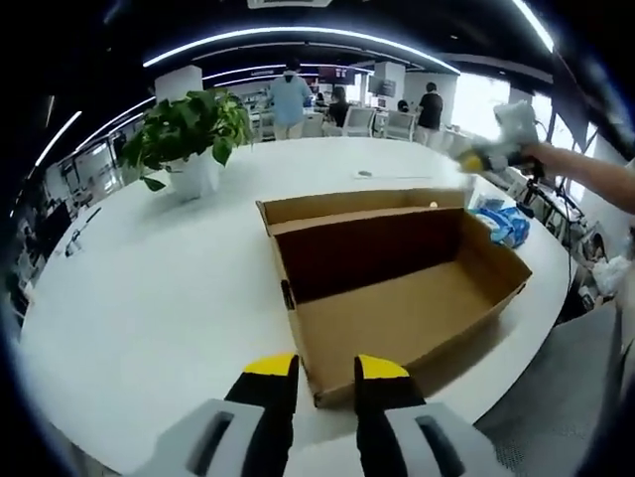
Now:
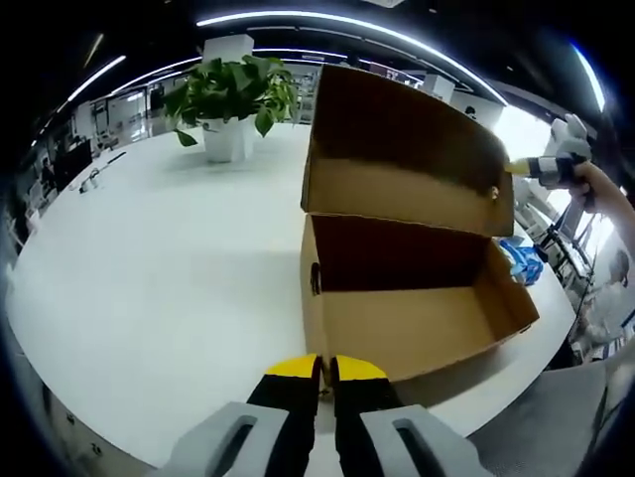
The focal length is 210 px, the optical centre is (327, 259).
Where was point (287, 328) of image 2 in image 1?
[280, 343]
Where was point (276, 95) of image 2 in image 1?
[229, 122]
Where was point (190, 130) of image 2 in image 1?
[156, 175]
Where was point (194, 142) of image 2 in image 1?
[162, 185]
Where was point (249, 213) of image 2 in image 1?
[226, 242]
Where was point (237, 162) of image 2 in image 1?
[207, 195]
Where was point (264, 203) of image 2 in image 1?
[238, 229]
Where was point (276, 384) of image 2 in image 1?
on the gripper
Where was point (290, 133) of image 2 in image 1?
[250, 155]
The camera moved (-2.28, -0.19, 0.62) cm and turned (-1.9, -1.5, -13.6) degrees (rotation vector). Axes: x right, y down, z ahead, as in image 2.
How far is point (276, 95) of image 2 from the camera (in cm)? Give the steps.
Same point in image 1: (229, 122)
Lens distortion: too large to triangulate
Estimated depth ≈ 38.5 cm
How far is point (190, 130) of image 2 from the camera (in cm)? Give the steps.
Same point in image 1: (156, 175)
Lens distortion: too large to triangulate
Estimated depth ≈ 68.5 cm
